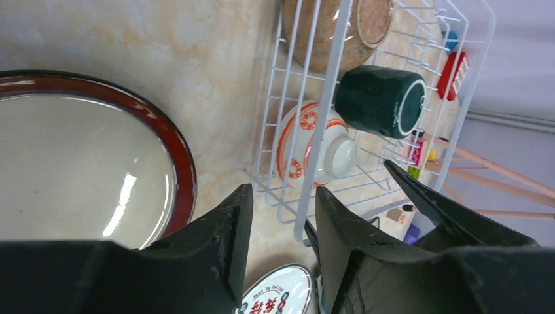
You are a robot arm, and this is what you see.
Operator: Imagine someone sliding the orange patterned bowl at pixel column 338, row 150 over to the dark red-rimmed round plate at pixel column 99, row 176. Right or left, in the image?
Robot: left
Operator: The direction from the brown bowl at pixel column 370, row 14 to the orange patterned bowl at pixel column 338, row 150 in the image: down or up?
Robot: down
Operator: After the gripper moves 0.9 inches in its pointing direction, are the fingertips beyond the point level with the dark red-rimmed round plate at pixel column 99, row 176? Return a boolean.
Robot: false
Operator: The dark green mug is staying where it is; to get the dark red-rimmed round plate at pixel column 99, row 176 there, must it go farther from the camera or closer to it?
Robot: farther
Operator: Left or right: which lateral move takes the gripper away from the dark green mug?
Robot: left
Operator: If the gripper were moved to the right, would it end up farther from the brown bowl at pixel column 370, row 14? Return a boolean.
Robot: false
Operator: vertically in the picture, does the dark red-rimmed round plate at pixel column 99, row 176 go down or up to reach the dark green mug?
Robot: up
